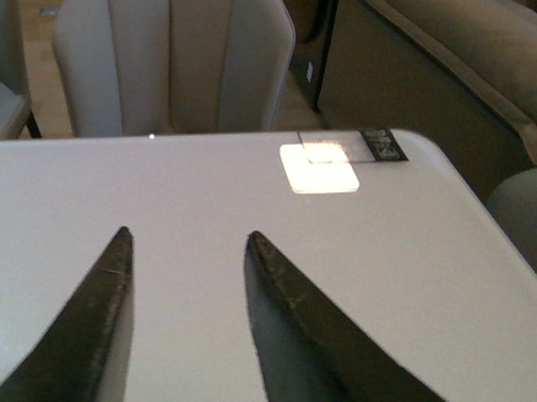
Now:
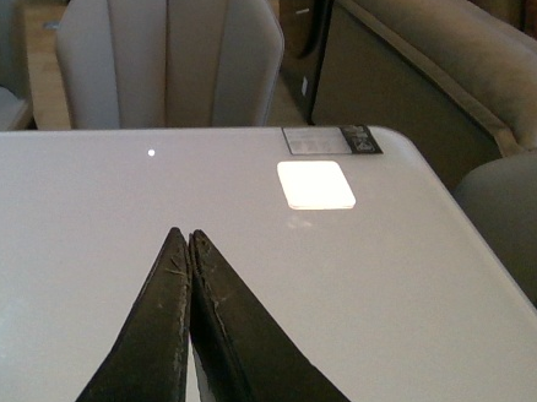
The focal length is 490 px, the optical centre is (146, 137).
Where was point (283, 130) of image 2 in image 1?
[299, 135]
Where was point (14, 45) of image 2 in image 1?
[9, 38]
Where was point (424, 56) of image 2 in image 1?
[440, 44]
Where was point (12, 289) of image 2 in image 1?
[12, 323]
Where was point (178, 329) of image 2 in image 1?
on the gripper
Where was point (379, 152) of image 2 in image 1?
[404, 159]
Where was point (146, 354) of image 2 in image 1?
on the gripper
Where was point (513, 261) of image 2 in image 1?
out of view
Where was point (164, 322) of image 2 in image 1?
on the gripper
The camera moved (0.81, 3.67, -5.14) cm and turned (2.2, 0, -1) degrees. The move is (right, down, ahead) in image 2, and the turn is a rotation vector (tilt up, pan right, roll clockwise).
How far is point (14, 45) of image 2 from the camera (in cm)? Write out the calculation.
Same point in image 1: (9, 38)
Lens distortion: small
With the camera's turn undone = (9, 38) rotated by (-2.2, 0, 1) degrees = (12, 55)
Shift in y = 55 - 45 = 10 px
Pixels from centre = 55 - 137 = -82 px
Depth = (focal length * move down - pixels from centre * move ahead) / shift = (490 * 3.67 - (-82) * (-5.14)) / 10 = (1798.3 - 421.48) / 10 = 1376.82 / 10 = 137.7 cm
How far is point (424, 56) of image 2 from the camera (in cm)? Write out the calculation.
Same point in image 1: (440, 44)
Lens distortion: small
With the camera's turn undone = (440, 44) rotated by (-2.2, 0, 1) degrees = (440, 68)
Shift in x = 440 - 424 = 16 px
Pixels from centre = 440 - 146 = 294 px
Depth = (focal length * move right - pixels from centre * move ahead) / shift = (490 * 0.81 - 294 * (-5.14)) / 16 = (396.9 - (-1511.16)) / 16 = 1908.06 / 16 = 119.3 cm
